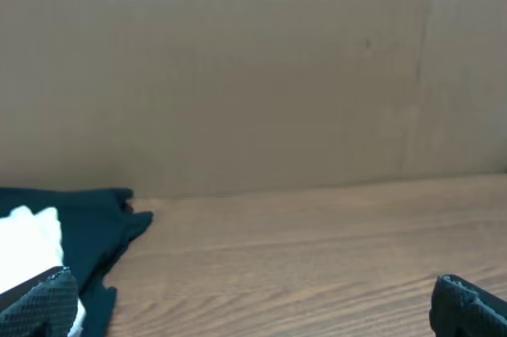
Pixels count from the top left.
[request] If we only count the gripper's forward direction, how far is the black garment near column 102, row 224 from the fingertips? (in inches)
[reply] 12.8 inches or so.
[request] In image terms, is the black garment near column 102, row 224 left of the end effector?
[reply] yes
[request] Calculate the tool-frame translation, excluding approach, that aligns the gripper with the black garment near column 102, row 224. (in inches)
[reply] Go 8.0 inches left and 8.6 inches down.
